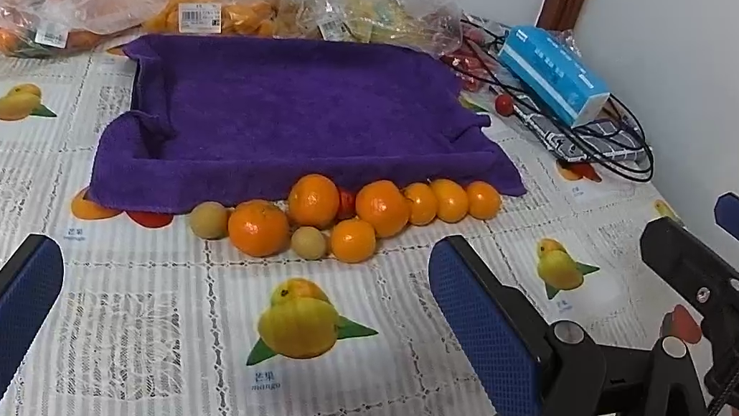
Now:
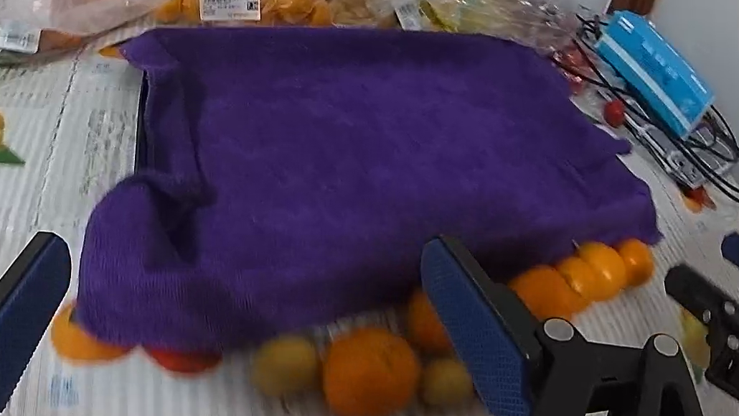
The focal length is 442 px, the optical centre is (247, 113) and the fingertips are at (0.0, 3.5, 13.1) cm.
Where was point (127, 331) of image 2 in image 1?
[118, 202]
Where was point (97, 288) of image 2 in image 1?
[103, 176]
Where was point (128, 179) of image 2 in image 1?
[126, 114]
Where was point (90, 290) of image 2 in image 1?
[98, 178]
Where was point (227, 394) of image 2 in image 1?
[174, 237]
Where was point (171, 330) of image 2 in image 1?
[145, 197]
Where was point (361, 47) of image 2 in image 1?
[288, 52]
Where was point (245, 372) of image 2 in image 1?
[186, 225]
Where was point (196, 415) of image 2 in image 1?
[154, 248]
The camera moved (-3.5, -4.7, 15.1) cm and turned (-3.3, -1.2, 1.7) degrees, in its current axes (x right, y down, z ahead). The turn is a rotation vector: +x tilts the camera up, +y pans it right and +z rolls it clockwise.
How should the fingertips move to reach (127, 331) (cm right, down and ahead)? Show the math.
In image 1: (118, 202)
Lens distortion: too large to triangulate
Depth ≈ 17.5 cm
Right of the camera ≈ -5.4 cm
Down from the camera ≈ 9.7 cm
From the fingertips = (right, down, depth) - fingertips = (-5.4, 9.7, 17.5) - (0.0, 3.5, 13.1) = (-5.4, 6.2, 4.4) cm
If I closed now, would that point be between the fingertips? no
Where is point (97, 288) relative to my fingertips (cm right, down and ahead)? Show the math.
In image 1: (103, 176)
Lens distortion: too large to triangulate
Depth ≈ 17.5 cm
Right of the camera ≈ -6.6 cm
Down from the camera ≈ 7.7 cm
From the fingertips = (right, down, depth) - fingertips = (-6.6, 7.7, 17.5) - (0.0, 3.5, 13.1) = (-6.6, 4.2, 4.4) cm
If I closed now, would that point be between the fingertips? no
